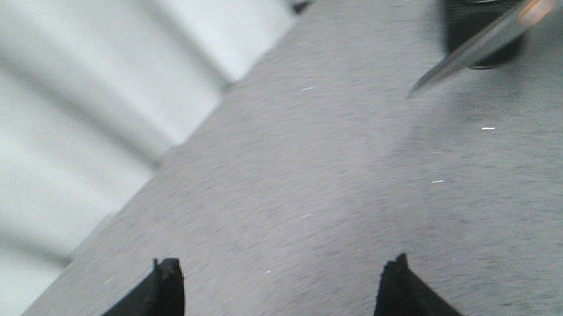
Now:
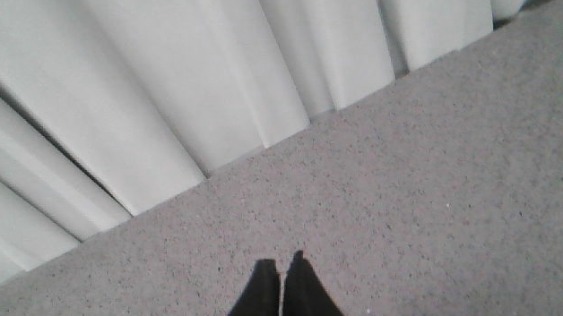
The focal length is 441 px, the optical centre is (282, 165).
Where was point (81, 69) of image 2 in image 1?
out of view
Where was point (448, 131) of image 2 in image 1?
[286, 136]
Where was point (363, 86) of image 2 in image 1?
[192, 114]
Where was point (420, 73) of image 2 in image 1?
[246, 80]
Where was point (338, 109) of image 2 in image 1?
[177, 145]
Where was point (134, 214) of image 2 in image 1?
out of view
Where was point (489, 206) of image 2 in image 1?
[340, 204]
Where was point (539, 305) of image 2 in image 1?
hidden
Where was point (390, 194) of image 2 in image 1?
[250, 223]
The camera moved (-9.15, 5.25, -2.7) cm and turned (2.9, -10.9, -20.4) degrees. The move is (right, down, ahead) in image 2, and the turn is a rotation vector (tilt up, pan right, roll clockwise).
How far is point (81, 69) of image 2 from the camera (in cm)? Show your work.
Match in image 1: out of view, so can't triangulate
Estimated depth ≈ 42.7 cm
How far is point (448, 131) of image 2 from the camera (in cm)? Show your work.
Match in image 1: (286, 136)
Lens distortion: small
With the camera's turn undone = (286, 136) rotated by (-2.9, 10.9, 20.4) degrees = (375, 176)
Shift in x = 375 - 448 = -73 px
Pixels from centre = 375 - 282 = 93 px
Depth = (focal length · move right - pixels from centre · move ahead) / shift = (441 · (-9.15) - 93 · (-2.7)) / (-73) = (-4035.15 - (-251.1)) / (-73) = -3784.05 / (-73) = 51.8 cm
